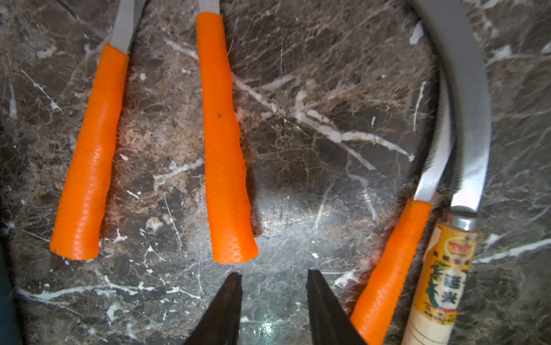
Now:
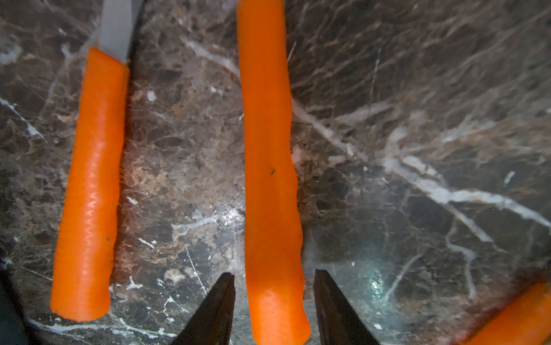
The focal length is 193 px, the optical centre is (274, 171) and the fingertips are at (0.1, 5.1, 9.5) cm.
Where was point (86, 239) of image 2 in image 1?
[88, 181]
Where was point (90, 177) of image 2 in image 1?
[98, 130]
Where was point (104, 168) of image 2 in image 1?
[107, 124]
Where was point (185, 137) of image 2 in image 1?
[165, 105]
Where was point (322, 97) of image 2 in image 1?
[252, 73]
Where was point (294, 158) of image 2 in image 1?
[238, 115]
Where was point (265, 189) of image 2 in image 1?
[215, 129]
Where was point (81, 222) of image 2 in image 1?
[87, 166]
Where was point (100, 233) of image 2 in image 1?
[99, 177]
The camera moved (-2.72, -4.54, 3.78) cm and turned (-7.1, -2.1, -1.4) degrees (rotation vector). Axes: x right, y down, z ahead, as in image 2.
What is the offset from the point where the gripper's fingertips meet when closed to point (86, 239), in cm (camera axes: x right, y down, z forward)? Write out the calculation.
Same point in image 1: (88, 181)
Lens distortion: small
Corrected for the turn = (88, 181) rotated by (7.1, 2.1, 1.4) degrees = (101, 153)
Shift in y = 153 − 239 = -86 px
Pixels from centre = 153 − 171 = -18 px
Depth = (focal length × move down − pixels from centre × move ahead) ÷ shift = (193 × (-4.54) − (-18) × 3.78) ÷ (-86) = (-876.22 − (-68.04)) ÷ (-86) = -808.18 ÷ (-86) = 9.4 cm
Right of the camera ≈ -9.2 cm
Down from the camera ≈ 3.1 cm
From the fingertips = (right, down, depth) − fingertips = (-9.2, 3.1, 9.4) − (0.1, 5.1, 9.5) = (-9.3, -2.0, -0.1) cm
Between the fingers? no
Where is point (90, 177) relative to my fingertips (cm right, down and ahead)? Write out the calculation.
Same point in image 1: (98, 130)
Lens distortion: small
Corrected for the turn = (98, 130) rotated by (7.1, 2.1, 1.4) degrees = (106, 102)
Shift in y = 102 − 177 = -75 px
Pixels from centre = 102 − 171 = -69 px
Depth = (focal length × move down − pixels from centre × move ahead) ÷ shift = (193 × (-4.54) − (-69) × 3.78) ÷ (-75) = (-876.22 − (-260.82)) ÷ (-75) = -615.4 ÷ (-75) = 8.2 cm
Right of the camera = (x − centre x) × depth ÷ focal length = (90 − 274) × 8.2 ÷ 193 = -7.8 cm
Down from the camera = (y − centre y) × depth ÷ focal length = (177 − 171) × 8.2 ÷ 193 = 0.3 cm
From the fingertips = (right, down, depth) − fingertips = (-7.8, 0.3, 8.2) − (0.1, 5.1, 9.5) = (-7.9, -4.8, -1.3) cm
Between the fingers? no
